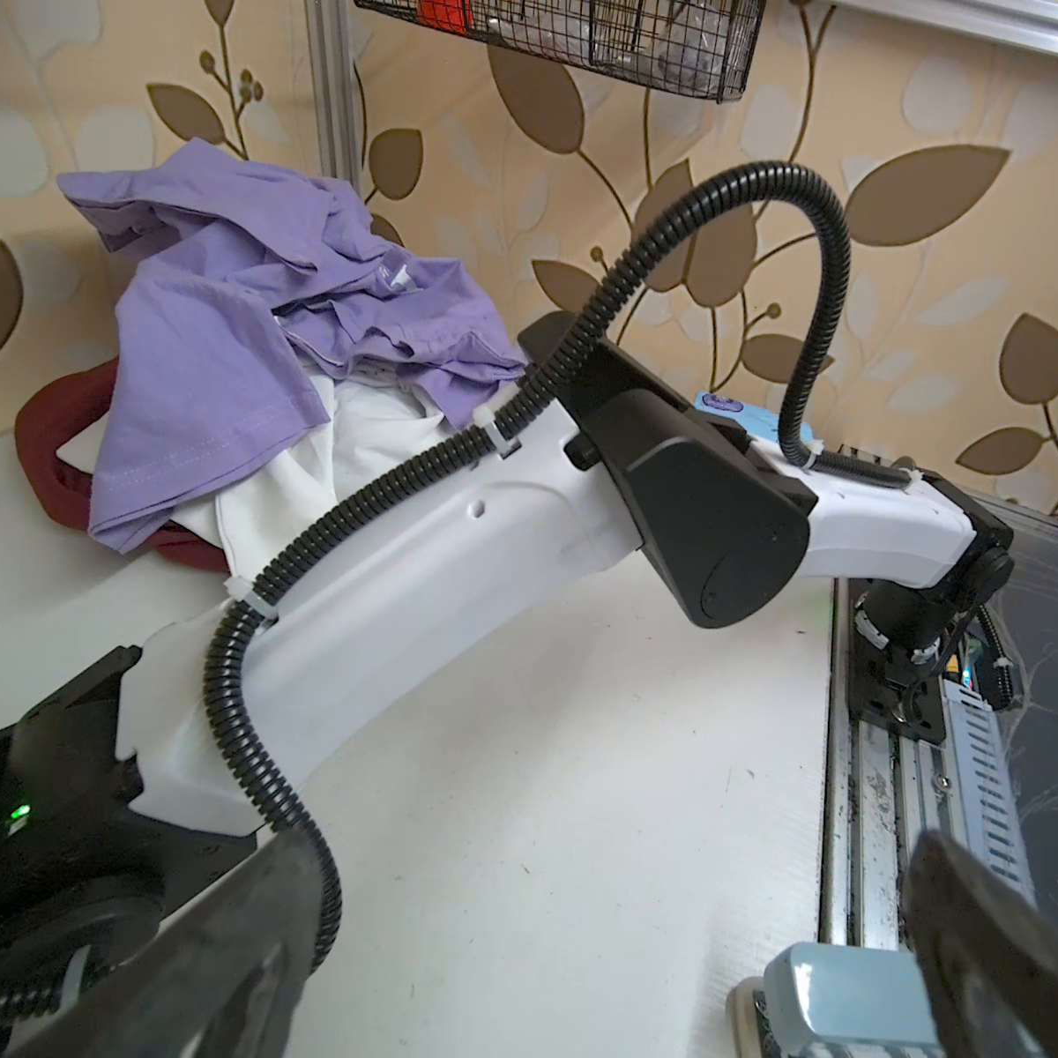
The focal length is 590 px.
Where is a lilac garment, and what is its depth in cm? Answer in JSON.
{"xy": [214, 233], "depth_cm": 40.8}
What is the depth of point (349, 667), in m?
0.20
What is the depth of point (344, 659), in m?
0.20
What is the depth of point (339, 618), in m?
0.19
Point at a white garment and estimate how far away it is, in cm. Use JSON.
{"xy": [379, 428], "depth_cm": 44.2}
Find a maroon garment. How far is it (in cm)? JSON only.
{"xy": [73, 398], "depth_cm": 45.4}
